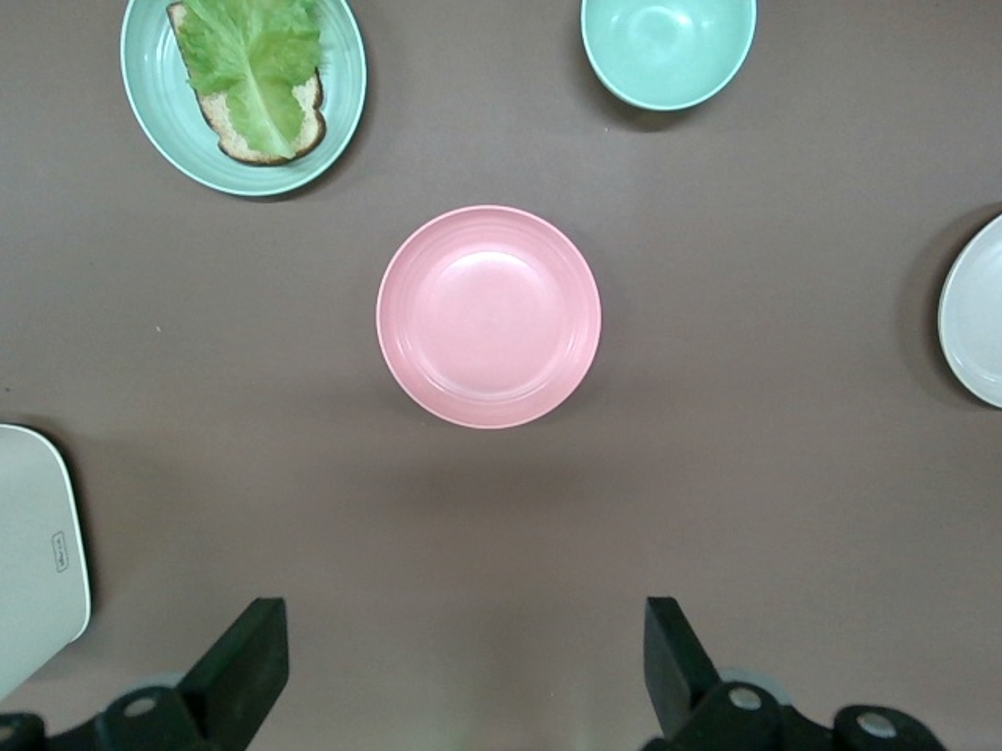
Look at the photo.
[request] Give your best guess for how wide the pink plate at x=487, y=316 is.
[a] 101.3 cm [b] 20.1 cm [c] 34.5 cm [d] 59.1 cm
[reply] b
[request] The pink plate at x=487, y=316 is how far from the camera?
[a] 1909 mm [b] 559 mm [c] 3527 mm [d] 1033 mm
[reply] b
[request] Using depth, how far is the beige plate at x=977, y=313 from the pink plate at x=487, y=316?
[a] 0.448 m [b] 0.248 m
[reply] a
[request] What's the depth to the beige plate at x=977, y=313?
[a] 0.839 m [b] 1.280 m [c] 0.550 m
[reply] c
